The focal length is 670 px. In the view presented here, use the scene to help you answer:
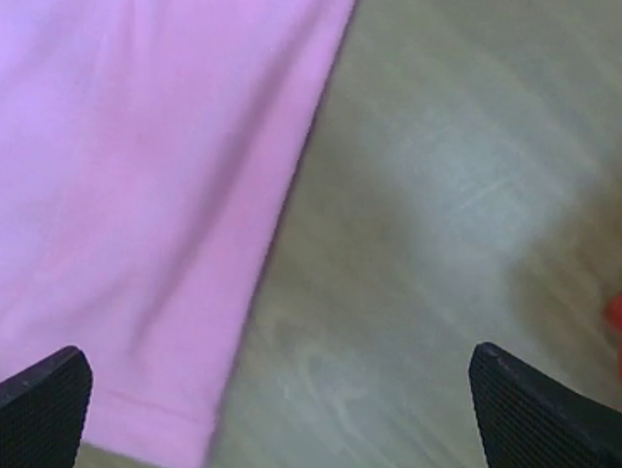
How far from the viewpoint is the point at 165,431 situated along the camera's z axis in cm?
27.3

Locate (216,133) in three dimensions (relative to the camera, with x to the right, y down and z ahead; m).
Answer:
(-0.036, -0.038, 0.258)

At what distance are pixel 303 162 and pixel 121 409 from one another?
12.7 cm

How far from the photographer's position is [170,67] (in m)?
0.256

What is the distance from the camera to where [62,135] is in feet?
0.857

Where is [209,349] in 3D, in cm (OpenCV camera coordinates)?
(-4.1, 4.7, 26.9)

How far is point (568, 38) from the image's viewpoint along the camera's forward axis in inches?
9.78

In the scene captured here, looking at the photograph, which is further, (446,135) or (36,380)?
(446,135)

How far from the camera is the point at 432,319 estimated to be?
0.264 m

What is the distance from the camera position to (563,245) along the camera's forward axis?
258 millimetres

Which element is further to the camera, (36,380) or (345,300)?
(345,300)

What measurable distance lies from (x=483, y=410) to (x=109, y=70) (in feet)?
0.627

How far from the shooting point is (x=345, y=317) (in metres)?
0.265

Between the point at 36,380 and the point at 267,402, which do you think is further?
the point at 267,402

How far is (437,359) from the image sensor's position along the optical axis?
0.266 meters

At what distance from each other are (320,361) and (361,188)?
71 mm

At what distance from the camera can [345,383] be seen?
269mm

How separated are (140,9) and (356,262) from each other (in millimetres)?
126

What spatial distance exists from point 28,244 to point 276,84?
11.8cm

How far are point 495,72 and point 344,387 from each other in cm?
13.5

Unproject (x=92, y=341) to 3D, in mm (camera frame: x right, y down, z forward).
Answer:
(-90, 44, 271)
